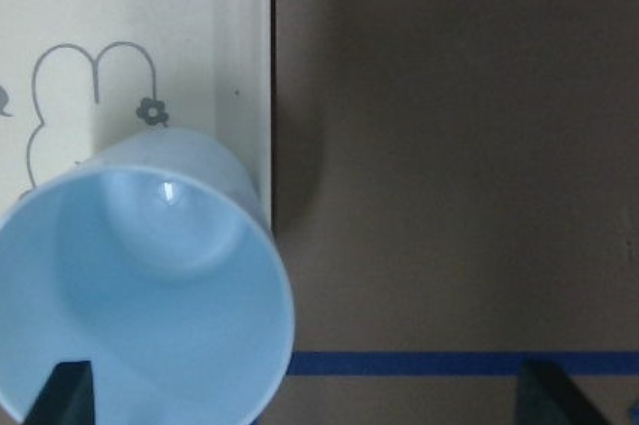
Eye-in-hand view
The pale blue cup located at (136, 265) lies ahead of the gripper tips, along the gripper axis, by 8 cm.
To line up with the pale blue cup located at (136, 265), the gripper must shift left.
